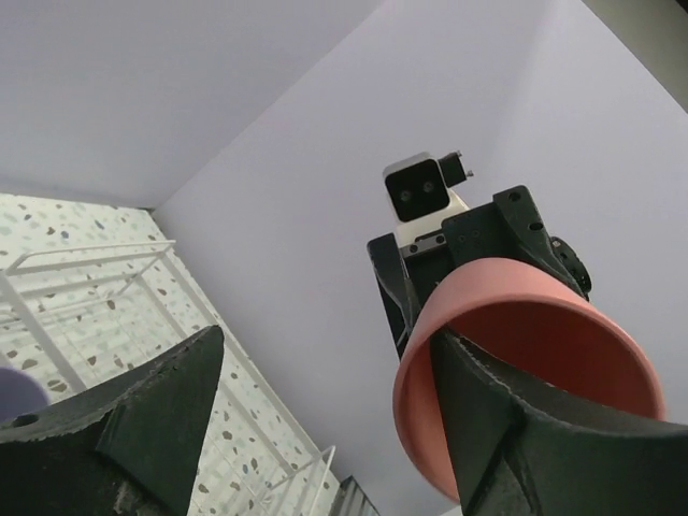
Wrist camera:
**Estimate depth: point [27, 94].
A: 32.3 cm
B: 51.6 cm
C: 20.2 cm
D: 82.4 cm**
B

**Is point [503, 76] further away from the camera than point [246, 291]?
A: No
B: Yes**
A

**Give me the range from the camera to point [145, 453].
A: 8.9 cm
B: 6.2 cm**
A

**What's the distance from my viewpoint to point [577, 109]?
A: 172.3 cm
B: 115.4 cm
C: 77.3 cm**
C

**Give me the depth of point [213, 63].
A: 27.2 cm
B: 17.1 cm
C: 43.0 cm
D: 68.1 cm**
D

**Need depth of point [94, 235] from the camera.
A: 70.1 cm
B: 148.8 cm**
A

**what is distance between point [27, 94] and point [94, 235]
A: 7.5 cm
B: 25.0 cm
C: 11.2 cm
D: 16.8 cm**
B

